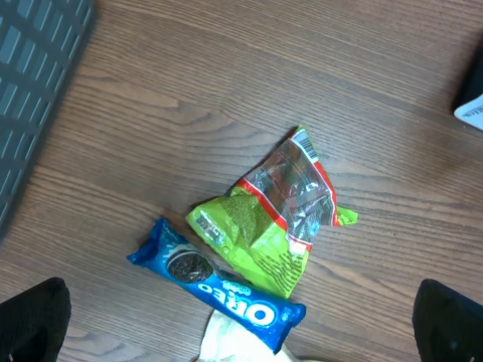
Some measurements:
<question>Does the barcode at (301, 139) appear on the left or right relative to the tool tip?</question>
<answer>Right.</answer>
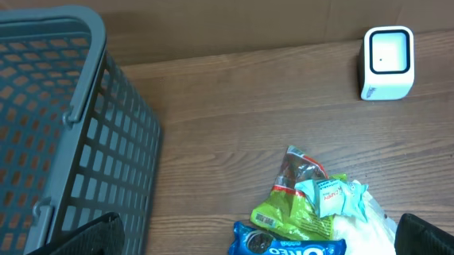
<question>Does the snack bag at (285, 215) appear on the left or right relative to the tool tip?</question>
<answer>Right.</answer>
